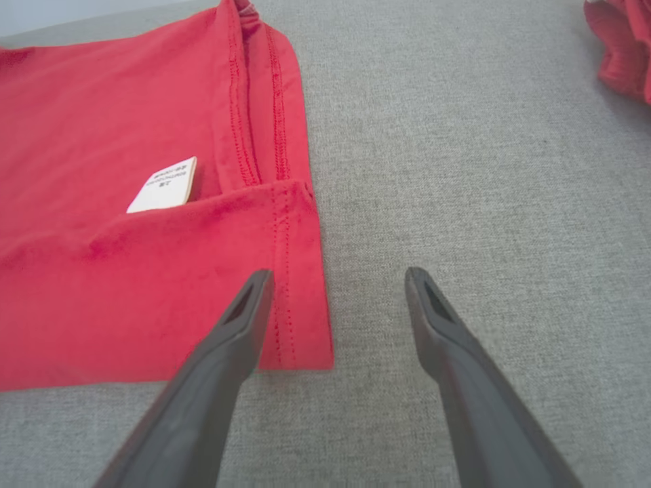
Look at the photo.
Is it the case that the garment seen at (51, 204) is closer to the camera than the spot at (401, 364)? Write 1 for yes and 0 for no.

0

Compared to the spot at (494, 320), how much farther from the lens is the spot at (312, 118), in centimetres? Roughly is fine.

6 centimetres.

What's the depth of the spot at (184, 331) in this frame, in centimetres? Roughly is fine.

13 centimetres.

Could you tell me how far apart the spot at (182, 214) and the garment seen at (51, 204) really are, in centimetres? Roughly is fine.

9 centimetres.

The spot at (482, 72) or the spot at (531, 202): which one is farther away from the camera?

The spot at (482, 72).

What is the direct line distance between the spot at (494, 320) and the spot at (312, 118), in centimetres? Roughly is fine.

14 centimetres.

